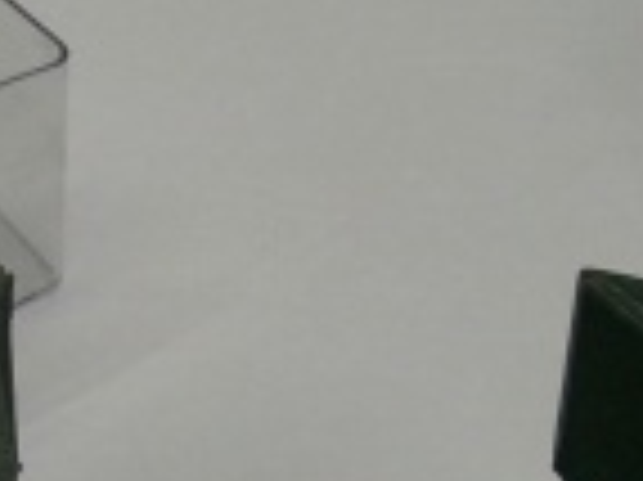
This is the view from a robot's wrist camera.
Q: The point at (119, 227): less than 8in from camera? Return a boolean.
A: False
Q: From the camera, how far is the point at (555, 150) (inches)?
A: 16.0in
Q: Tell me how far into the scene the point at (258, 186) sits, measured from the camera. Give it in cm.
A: 35.7cm
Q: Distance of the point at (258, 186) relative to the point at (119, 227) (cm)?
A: 5.6cm
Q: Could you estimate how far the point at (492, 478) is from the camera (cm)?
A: 28.7cm
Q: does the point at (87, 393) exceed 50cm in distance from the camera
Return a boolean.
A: False
